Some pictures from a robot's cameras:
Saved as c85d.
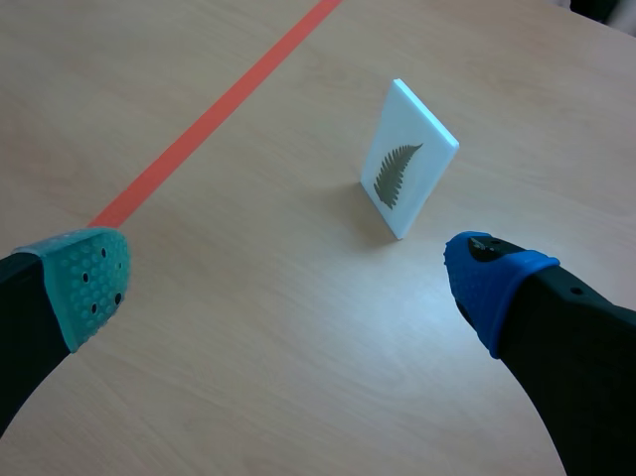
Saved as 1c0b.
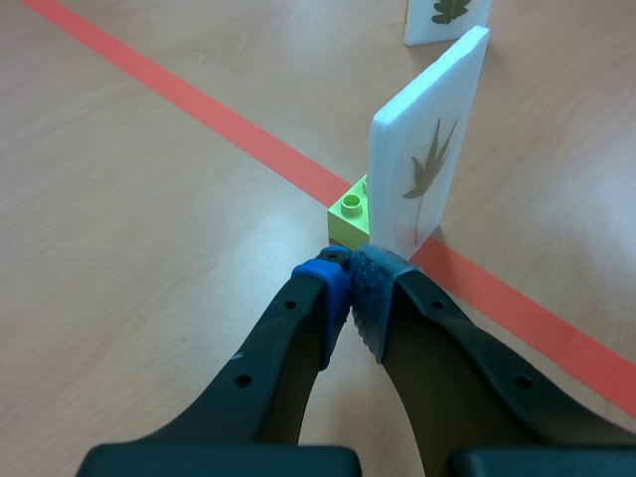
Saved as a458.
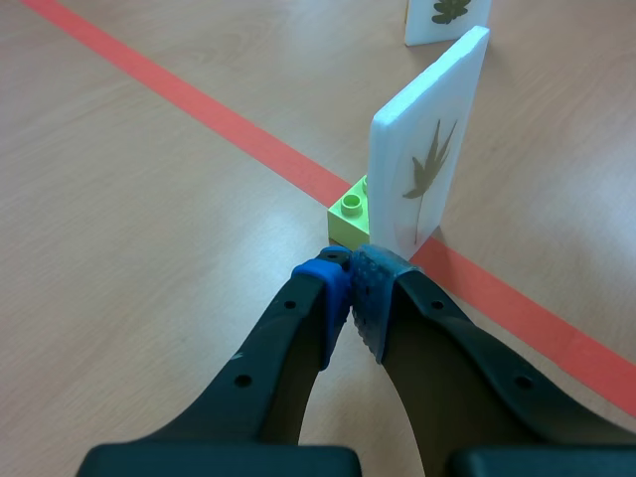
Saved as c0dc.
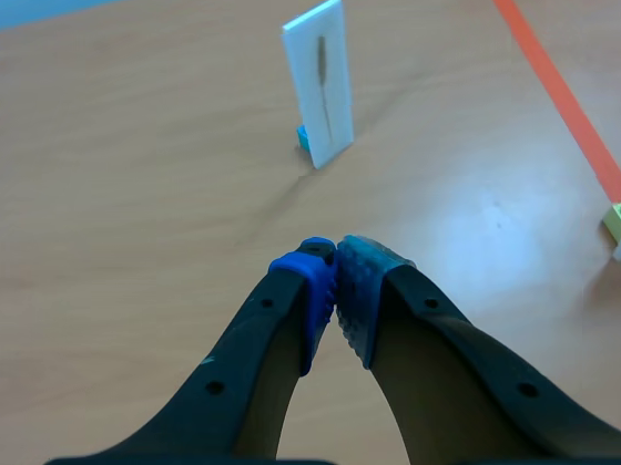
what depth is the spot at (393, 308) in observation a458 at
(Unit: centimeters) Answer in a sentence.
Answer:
The camera is separated from the spot at (393, 308) in observation a458 by 10.2 cm.
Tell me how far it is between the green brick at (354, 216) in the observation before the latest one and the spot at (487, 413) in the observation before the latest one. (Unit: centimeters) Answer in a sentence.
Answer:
The green brick at (354, 216) in the observation before the latest one and the spot at (487, 413) in the observation before the latest one sit about 11.1 cm from each other.
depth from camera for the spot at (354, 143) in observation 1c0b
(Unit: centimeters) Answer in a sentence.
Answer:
The z-distance from the camera to the spot at (354, 143) in observation 1c0b is 22.0 cm.
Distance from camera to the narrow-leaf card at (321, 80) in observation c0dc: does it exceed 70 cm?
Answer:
no
